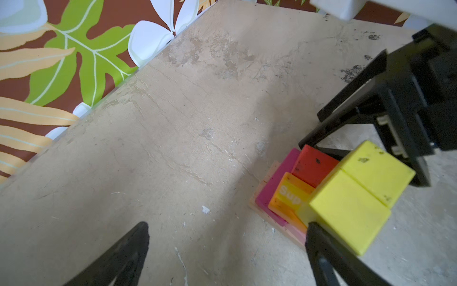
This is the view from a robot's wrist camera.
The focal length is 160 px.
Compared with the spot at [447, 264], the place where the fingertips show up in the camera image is higher.
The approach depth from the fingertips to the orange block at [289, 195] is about 27 mm.
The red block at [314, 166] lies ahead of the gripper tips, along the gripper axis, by 45 mm.
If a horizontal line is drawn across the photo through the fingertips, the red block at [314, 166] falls above it.
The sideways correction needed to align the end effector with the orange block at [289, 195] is 47 mm to the right.
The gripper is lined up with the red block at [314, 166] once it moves 71 mm to the right and 13 mm up.
